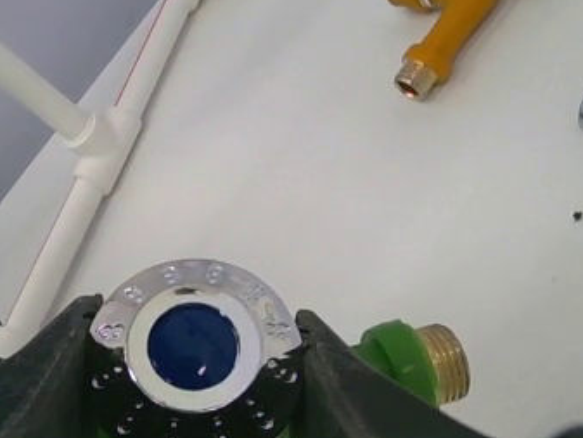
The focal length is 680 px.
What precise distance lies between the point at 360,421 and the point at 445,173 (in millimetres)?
300

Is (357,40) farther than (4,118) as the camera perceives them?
No

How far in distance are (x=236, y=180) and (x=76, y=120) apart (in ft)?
0.447

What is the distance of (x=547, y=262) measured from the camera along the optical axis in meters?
0.320

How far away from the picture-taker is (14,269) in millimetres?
555

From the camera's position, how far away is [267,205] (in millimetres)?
431

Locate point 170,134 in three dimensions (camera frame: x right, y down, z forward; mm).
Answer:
(-95, -66, 523)

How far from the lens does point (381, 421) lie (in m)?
0.085

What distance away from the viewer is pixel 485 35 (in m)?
0.405

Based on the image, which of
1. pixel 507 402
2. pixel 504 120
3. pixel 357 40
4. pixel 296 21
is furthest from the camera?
pixel 296 21

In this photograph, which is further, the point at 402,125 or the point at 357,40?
the point at 357,40

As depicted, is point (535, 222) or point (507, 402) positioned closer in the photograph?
point (507, 402)

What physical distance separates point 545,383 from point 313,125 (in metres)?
0.217

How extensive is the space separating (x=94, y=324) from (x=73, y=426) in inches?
0.83

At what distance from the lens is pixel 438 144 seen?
15.12 inches

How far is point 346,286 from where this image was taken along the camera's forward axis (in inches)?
14.60

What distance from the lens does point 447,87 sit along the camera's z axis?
1.315ft

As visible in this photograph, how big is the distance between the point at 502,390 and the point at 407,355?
0.151 m

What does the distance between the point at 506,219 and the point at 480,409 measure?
0.094 meters

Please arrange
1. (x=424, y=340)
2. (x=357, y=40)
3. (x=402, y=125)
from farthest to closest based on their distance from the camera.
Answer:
(x=357, y=40) > (x=402, y=125) > (x=424, y=340)

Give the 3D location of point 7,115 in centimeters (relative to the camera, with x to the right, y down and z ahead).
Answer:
(-28.7, -10.6, 66.0)

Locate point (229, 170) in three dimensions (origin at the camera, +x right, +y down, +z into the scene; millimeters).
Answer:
(-43, -33, 466)

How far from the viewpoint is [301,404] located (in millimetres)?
128
